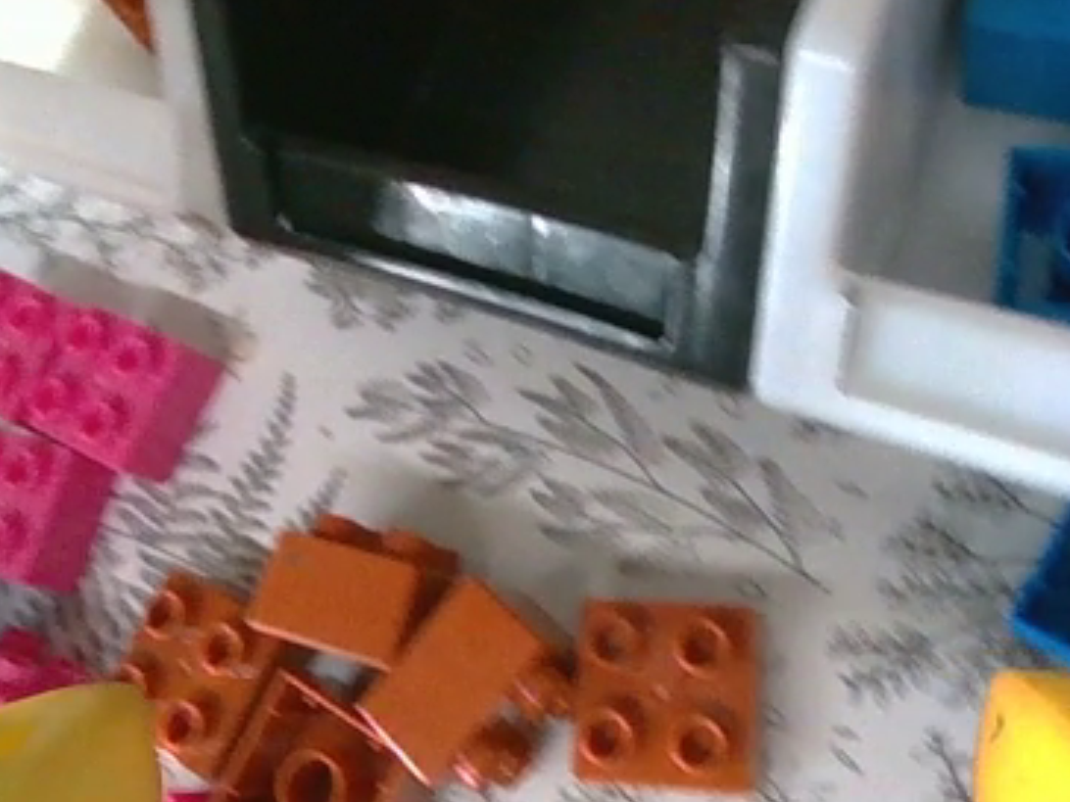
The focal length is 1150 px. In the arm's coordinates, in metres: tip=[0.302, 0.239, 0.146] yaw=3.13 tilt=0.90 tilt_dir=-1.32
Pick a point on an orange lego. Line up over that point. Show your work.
Orange lego: at (665, 668)
Going straight down, the gripper lands at: (792, 776)
Gap right in the image ≈ -0.018 m
Gap up in the image ≈ 0.018 m
Image right, in the arm's axes = (cos(yaw), sin(yaw)) = (cos(3.13), sin(3.13)) = (-1.000, 0.012)
Image up, in the arm's axes = (-sin(yaw), cos(yaw)) = (-0.012, -1.000)
Move = gap right × image right + gap up × image up = -0.018 × (-1.000, 0.012) + 0.018 × (-0.012, -1.000) = (0.018, -0.018) m
Goal = tip + move = (0.302, 0.239) + (0.018, -0.018) = (0.320, 0.221) m
Length of the move = √(0.018² + (-0.018)²) = 0.025 m
Already lined up (within 0.02 m)? 0.025 ≥ 0.02, so no
